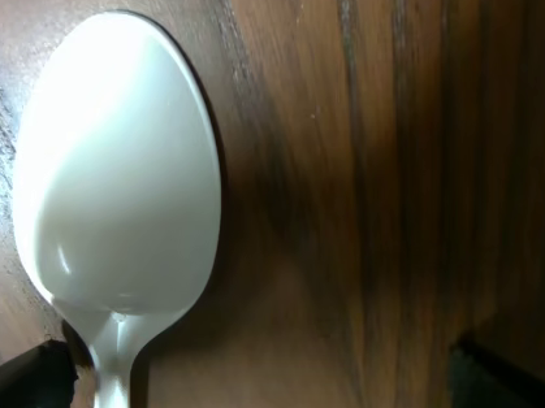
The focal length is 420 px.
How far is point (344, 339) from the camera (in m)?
0.093
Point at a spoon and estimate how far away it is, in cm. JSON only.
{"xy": [117, 176], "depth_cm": 7.4}
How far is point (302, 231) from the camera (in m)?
0.080
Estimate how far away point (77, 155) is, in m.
0.073
